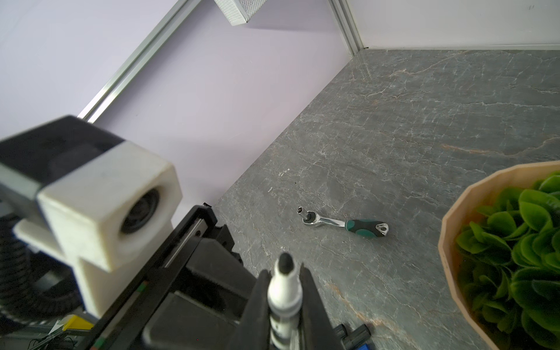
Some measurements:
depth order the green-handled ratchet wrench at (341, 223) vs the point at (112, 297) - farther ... the green-handled ratchet wrench at (341, 223)
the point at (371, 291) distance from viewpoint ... 0.26 meters
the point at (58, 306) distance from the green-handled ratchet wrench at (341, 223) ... 0.32 meters
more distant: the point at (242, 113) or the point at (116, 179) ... the point at (242, 113)
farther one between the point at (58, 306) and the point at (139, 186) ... the point at (58, 306)
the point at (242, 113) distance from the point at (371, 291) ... 0.53 meters
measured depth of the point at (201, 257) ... 0.12 meters
